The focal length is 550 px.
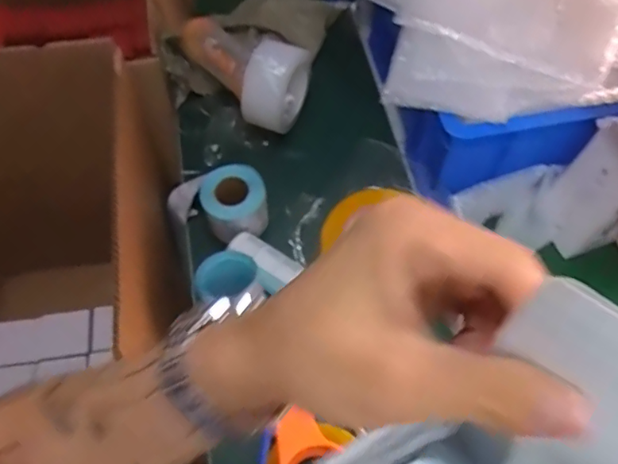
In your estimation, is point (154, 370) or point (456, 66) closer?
point (154, 370)

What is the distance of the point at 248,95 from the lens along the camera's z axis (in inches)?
26.54

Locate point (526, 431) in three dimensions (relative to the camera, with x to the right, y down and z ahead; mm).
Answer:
(68, 63, 171)

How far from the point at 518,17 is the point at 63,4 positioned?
1.040m

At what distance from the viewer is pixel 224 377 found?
8.31 inches

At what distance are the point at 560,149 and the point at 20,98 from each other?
2.366 ft

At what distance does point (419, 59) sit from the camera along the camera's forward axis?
563 millimetres

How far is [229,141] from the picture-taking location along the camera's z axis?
2.454 feet

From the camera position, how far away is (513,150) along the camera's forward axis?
1.990 ft

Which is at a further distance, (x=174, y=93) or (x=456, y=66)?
(x=174, y=93)

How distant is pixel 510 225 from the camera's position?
67.2 centimetres

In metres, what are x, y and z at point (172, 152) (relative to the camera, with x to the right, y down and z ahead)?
(-0.192, -0.112, 0.768)

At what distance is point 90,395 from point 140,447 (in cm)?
3.4

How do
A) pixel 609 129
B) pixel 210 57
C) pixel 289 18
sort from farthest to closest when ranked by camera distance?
pixel 289 18 → pixel 210 57 → pixel 609 129

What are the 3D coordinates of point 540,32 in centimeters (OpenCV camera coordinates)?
(24.1, -20.7, 56.8)

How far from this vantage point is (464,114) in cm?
57.3

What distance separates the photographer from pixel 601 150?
1.834 ft

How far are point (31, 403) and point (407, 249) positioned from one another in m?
0.221

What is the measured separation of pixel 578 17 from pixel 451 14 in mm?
132

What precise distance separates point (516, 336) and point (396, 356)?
0.123 ft

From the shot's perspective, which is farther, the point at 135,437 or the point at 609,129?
the point at 609,129

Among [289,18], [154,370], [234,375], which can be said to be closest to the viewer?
[234,375]

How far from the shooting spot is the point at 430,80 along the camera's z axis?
1.794 ft
